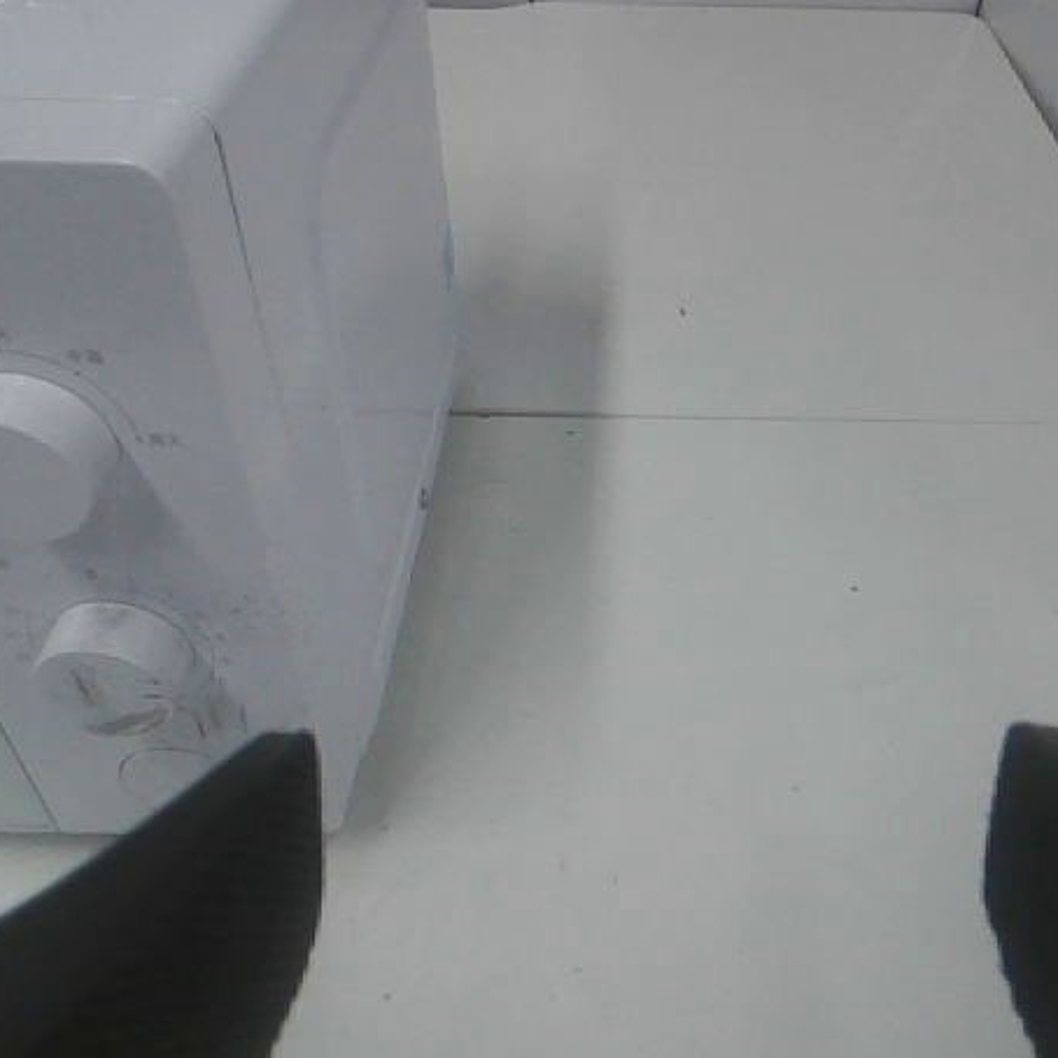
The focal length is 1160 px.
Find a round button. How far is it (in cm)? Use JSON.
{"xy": [17, 455], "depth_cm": 26.5}
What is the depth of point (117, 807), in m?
0.38
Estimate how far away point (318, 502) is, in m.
0.35
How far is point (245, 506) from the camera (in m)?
0.30
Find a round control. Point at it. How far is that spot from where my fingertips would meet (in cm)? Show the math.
Where the fingertips would meet: at (658, 810), depth ≈ 12.0 cm
Round control: at (115, 665), depth ≈ 31.1 cm
Ahead = object depth - fingertip depth = 31.1 - 12.0 = 19.1 cm
Right of the fingertips ≈ -14.4 cm
Down from the fingertips ≈ 1.0 cm
Total distance = √(ahead² + right² + down²) = √(19.1² + (-14.4)² + 1.0²) = 23.9 cm
